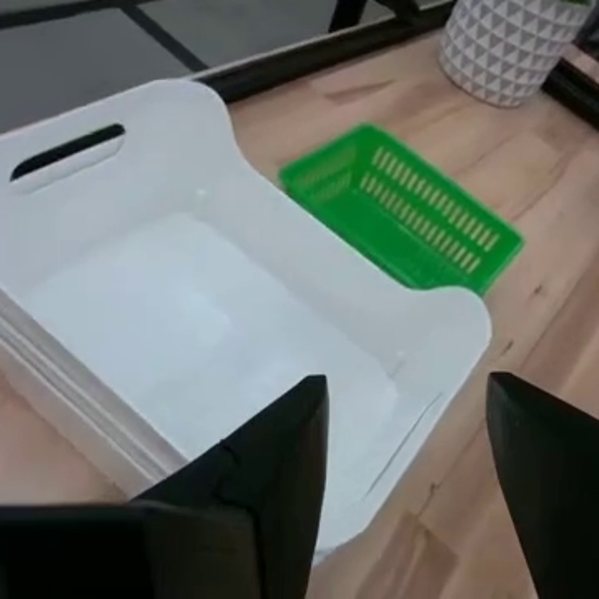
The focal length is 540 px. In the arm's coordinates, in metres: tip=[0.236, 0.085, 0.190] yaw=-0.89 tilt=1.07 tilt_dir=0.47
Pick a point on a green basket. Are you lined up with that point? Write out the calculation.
Green basket: at (370, 188)
Spot straight below the gripper: (235, 591)
Error right in the picture ≈ 0.060 m
Error up in the picture ≈ 0.279 m
Picture right, in the arm's axes = (cos(yaw), sin(yaw)) = (cos(-0.89), sin(-0.89)) = (0.629, -0.777)
Picture up, in the arm's axes = (-sin(yaw), cos(yaw)) = (0.777, 0.629)
Move = error right × picture right + error up × picture up = 0.060 × (0.629, -0.777) + 0.279 × (0.777, 0.629) = (0.255, 0.129) m
Target = tip + move = (0.236, 0.085) + (0.255, 0.129) = (0.491, 0.214) m
Length of the move = √(0.255² + 0.129²) = 0.286 m
Lined up (within 0.02 m)? 0.286 ≥ 0.02, so no
